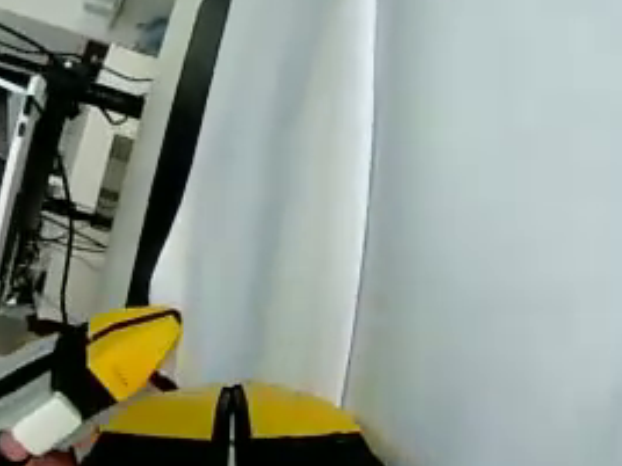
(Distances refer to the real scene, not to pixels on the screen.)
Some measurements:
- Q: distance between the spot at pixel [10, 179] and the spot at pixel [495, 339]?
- 48.5 cm.
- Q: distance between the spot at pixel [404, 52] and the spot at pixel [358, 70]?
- 2.1 cm.
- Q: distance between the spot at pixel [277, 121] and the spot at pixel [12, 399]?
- 17.9 cm.
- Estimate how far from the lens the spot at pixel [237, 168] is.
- 20.6 cm.
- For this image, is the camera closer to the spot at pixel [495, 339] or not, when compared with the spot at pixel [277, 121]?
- Yes.
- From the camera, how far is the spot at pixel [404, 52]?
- 11.0 cm.
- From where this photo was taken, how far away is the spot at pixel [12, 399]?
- 19.3 cm.
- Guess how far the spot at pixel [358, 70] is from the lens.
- 12.8 cm.
